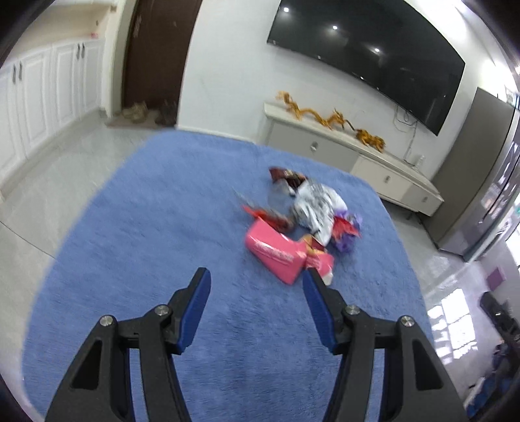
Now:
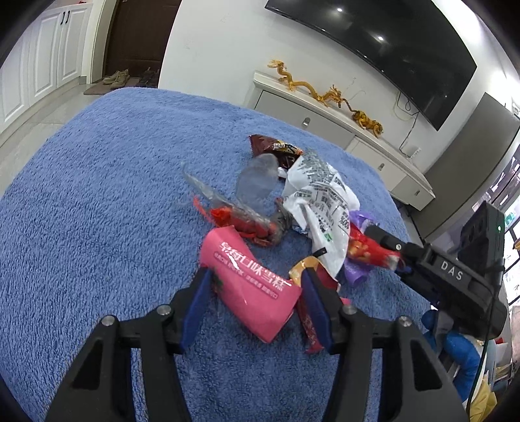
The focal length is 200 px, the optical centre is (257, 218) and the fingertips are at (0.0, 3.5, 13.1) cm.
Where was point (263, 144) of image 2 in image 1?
[278, 173]
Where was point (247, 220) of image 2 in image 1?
[274, 217]
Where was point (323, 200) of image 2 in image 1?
[319, 204]
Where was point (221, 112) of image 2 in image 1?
[247, 150]
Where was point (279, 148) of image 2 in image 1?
[288, 176]
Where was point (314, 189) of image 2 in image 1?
[314, 198]
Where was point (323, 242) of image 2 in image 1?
[318, 226]
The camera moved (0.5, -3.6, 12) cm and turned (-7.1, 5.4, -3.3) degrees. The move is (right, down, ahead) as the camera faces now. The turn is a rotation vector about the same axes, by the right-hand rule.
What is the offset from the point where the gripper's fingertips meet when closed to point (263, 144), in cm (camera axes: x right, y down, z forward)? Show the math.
Same point in image 1: (278, 173)
Lens distortion: small
With the camera's turn undone = (278, 173) rotated by (7.1, -5.4, 3.3) degrees = (263, 147)
Disparity in y = 147 - 144 = 3 px, too small to triangulate
Depth by eye: about 21.1 cm
Right of the camera: about 0.7 cm
Down from the camera: about -8.2 cm
From the fingertips = (right, down, depth) - fingertips = (0.7, -8.2, 21.1) - (0.0, 3.5, 13.1) = (0.7, -11.7, 8.0) cm
Between the fingers? no
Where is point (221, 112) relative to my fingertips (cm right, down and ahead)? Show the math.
Same point in image 1: (247, 150)
Lens distortion: too large to triangulate
Depth by eye: about 28.1 cm
Right of the camera: about -5.7 cm
Down from the camera: about -16.9 cm
From the fingertips = (right, down, depth) - fingertips = (-5.7, -16.9, 28.1) - (0.0, 3.5, 13.1) = (-5.7, -20.4, 15.0) cm
Between the fingers? no
